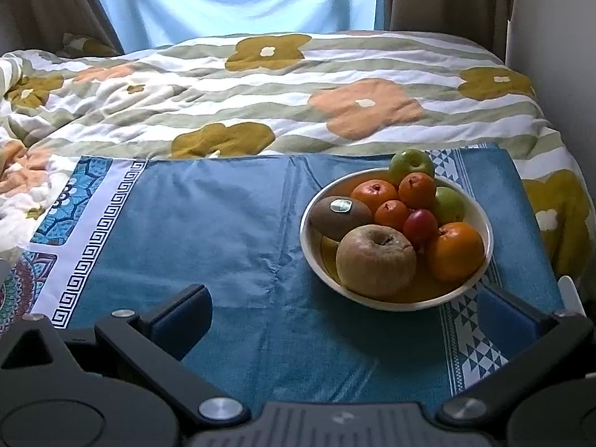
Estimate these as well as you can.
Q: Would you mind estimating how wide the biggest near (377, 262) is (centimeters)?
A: ~7.1 centimeters.
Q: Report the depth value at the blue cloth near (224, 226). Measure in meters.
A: ~0.477 meters.
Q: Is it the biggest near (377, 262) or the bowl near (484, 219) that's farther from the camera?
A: The bowl.
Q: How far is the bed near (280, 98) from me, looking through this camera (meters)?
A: ~1.075 meters.
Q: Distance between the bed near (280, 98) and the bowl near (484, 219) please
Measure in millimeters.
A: ~768 millimeters.
